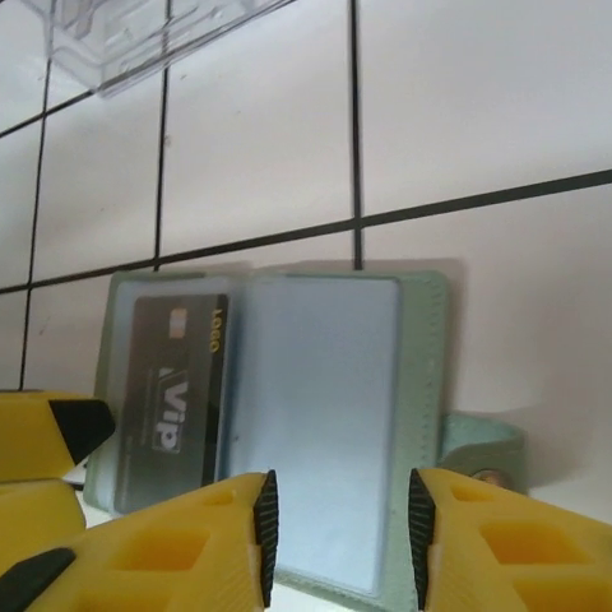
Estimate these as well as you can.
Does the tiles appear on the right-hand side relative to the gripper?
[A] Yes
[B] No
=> A
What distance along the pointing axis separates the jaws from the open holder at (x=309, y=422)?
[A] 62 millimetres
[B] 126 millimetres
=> A
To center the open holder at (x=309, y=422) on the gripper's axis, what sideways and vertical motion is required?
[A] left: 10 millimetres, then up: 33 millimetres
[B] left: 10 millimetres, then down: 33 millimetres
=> B
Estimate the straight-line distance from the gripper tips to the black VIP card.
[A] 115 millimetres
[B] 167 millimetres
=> A
